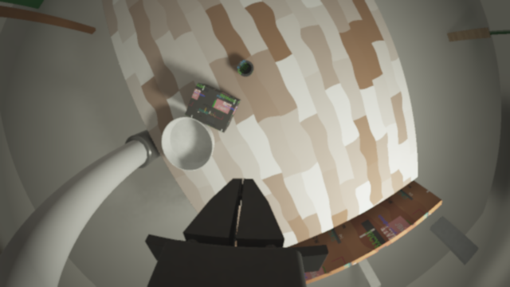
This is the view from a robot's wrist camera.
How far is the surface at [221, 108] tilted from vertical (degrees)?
90 degrees
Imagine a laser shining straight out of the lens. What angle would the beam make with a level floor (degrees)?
74 degrees
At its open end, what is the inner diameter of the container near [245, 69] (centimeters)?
2.6 centimetres
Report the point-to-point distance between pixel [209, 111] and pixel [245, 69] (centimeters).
12.5 centimetres
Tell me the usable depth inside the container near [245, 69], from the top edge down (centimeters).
1.5 centimetres
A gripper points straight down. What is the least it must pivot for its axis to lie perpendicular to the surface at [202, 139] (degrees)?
0 degrees
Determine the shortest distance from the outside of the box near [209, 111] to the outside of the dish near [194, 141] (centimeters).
0.8 centimetres
